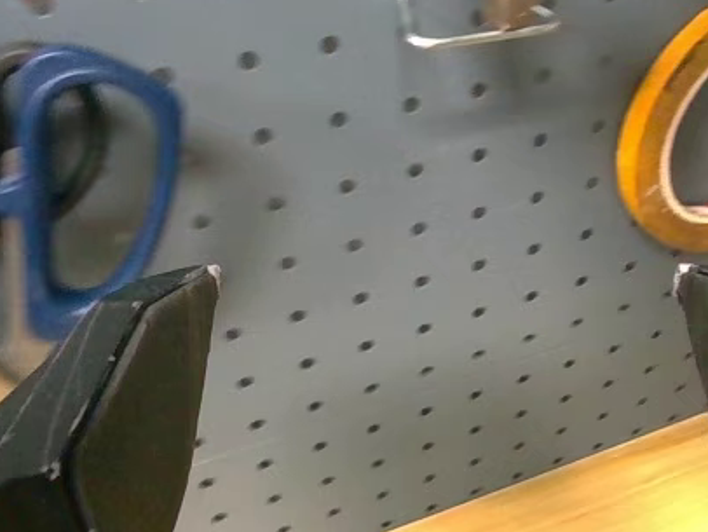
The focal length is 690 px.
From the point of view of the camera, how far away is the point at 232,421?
0.278 m

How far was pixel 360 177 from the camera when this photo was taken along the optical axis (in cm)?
23.1

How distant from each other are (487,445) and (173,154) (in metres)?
0.226

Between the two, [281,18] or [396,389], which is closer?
[281,18]

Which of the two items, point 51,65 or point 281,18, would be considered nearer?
point 51,65

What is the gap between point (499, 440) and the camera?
333 millimetres

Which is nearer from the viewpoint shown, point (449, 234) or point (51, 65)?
point (51, 65)

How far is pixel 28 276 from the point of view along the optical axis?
0.178m

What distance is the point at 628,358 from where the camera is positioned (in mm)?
326

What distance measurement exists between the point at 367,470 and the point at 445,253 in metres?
0.116

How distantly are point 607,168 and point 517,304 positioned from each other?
6.7 cm

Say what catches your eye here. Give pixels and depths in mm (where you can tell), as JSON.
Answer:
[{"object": "bare metal hook", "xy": [447, 39]}, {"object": "blue-handled scissors", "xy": [4, 201], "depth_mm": 166}]

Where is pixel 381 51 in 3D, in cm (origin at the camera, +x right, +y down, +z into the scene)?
(0.8, -6.6, 20.8)

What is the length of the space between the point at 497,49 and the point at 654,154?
7.6cm

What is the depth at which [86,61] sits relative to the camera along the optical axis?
0.503 feet

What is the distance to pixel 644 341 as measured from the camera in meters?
0.322

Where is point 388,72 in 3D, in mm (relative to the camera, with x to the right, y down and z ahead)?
(11, -61, 213)

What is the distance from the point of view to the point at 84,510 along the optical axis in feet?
0.218
